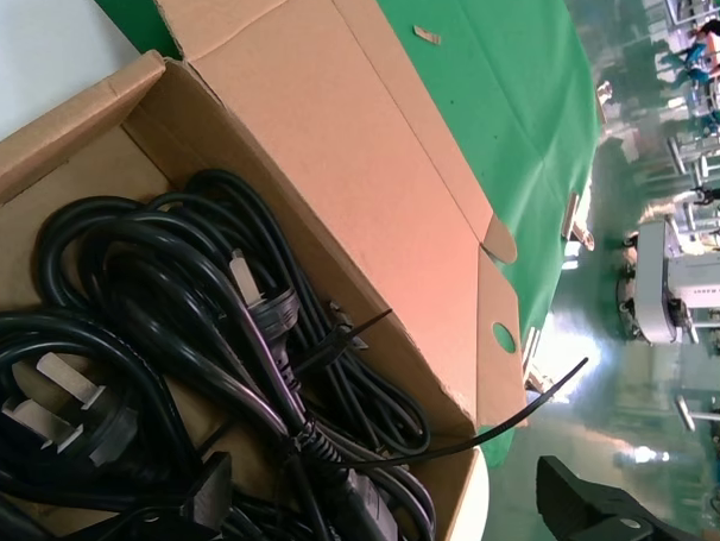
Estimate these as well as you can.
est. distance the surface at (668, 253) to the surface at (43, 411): 138.4 in
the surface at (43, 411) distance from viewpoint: 5.8 in
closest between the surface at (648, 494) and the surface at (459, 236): the surface at (459, 236)
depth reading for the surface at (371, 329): 8.9 in
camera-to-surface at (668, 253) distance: 117.1 in
